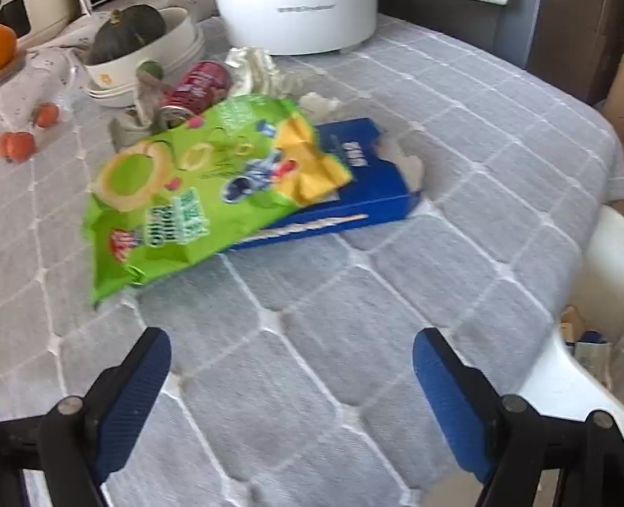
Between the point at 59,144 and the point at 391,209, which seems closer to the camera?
the point at 391,209

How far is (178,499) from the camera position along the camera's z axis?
0.453 feet

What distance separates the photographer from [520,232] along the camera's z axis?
8.99 inches

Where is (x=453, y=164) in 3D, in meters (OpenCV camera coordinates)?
(0.119, -0.073, 0.270)

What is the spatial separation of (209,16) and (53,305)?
0.521 m

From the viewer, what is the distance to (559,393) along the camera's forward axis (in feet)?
0.816

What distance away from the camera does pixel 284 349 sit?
19.2 cm

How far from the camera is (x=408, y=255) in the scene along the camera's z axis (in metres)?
0.225

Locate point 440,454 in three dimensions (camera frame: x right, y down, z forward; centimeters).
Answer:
(7.4, 11.3, 16.5)

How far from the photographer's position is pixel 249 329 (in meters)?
0.199

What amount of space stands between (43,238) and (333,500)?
0.303 meters

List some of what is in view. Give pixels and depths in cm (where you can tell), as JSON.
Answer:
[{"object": "dark squash", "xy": [135, 47], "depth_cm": 31.4}, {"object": "green snack bag", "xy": [192, 189], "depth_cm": 22.6}, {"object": "grey checked tablecloth", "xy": [306, 366], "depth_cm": 18.5}, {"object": "red can", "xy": [194, 89], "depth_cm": 28.2}, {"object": "white electric pot", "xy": [300, 7], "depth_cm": 31.9}, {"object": "torn blue carton", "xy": [356, 189]}]

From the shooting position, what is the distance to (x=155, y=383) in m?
0.094

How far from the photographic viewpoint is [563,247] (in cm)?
21.8

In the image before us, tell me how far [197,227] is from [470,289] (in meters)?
0.175

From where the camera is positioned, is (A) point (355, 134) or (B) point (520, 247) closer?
(B) point (520, 247)

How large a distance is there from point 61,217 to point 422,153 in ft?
1.076

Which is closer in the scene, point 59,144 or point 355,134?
point 355,134
